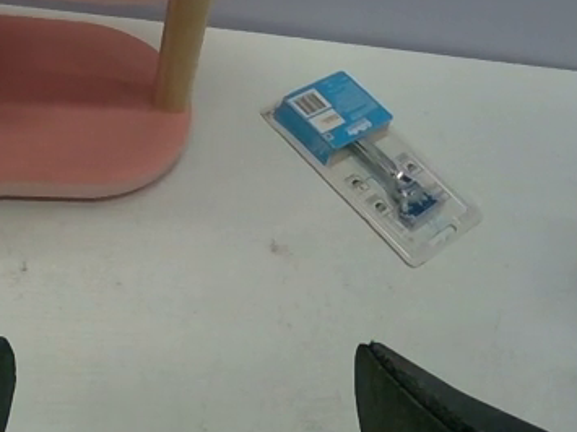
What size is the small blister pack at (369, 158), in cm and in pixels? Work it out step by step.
Actual span ≈ 19.0 cm
Edges: (300, 88), (451, 243)
Span in pixels = sqrt((451 - 300)^2 + (243 - 88)^2) = 216 px
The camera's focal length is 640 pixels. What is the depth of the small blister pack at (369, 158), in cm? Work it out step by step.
Depth = focal length * actual span / span in pixels = 640 * 19.0 / 216 = 56.3 cm
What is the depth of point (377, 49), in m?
0.661
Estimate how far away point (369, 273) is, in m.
0.510
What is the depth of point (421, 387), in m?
0.111
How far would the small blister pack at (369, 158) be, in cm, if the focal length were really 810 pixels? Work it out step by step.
Depth = focal length * actual span / span in pixels = 810 * 19.0 / 216 = 71.2 cm
